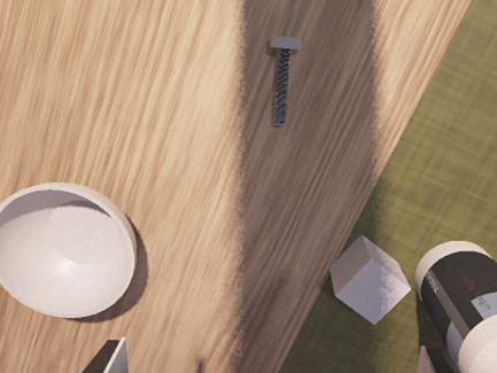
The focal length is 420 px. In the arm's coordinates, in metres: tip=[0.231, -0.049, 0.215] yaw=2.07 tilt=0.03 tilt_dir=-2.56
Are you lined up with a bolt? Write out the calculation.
Bolt: at (284, 74)
Going straight down, the gripper lands at: (279, 190)
Offset right in the picture ≈ 0.001 m
Offset up in the picture ≈ 0.081 m
Picture right, in the arm's axes = (cos(yaw), sin(yaw)) = (cos(2.07), sin(2.07)) = (-0.479, 0.878)
Picture up, in the arm's axes = (-sin(yaw), cos(yaw)) = (-0.878, -0.479)
Move = offset right × picture right + offset up × picture up = 0.001 × (-0.479, 0.878) + 0.081 × (-0.878, -0.479) = (-0.072, -0.038) m
New position = tip + move = (0.231, -0.049) + (-0.072, -0.038) = (0.159, -0.087) m
Distance to move = √((-0.072)² + (-0.038)²) = 0.081 m
Lined up (within 0.02 m)? 0.081 ≥ 0.02, so no
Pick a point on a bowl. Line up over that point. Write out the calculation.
Bowl: at (61, 249)
Going straight down, the gripper lands at: (279, 190)
Offset right in the picture ≈ -0.157 m
Offset up in the picture ≈ -0.049 m
Picture right, in the arm's axes = (cos(yaw), sin(yaw)) = (cos(2.07), sin(2.07)) = (-0.479, 0.878)
Picture up, in the arm's axes = (-sin(yaw), cos(yaw)) = (-0.878, -0.479)
Move = offset right × picture right + offset up × picture up = -0.157 × (-0.479, 0.878) + (-0.049) × (-0.878, -0.479) = (0.118, -0.114) m
New position = tip + move = (0.231, -0.049) + (0.118, -0.114) = (0.349, -0.163) m
Distance to move = √(0.118² + (-0.114)²) = 0.164 m
Lined up already (within 0.02 m)? 0.164 ≥ 0.02, so no
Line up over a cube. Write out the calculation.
Cube: at (369, 280)
Going straight down, the gripper lands at: (279, 190)
Offset right in the picture ≈ 0.061 m
Offset up in the picture ≈ -0.048 m
Picture right, in the arm's axes = (cos(yaw), sin(yaw)) = (cos(2.07), sin(2.07)) = (-0.479, 0.878)
Picture up, in the arm's axes = (-sin(yaw), cos(yaw)) = (-0.878, -0.479)
Move = offset right × picture right + offset up × picture up = 0.061 × (-0.479, 0.878) + (-0.048) × (-0.878, -0.479) = (0.013, 0.077) m
New position = tip + move = (0.231, -0.049) + (0.013, 0.077) = (0.244, 0.028) m
Distance to move = √(0.013² + 0.077²) = 0.078 m
Lined up already (within 0.02 m)? 0.078 ≥ 0.02, so no
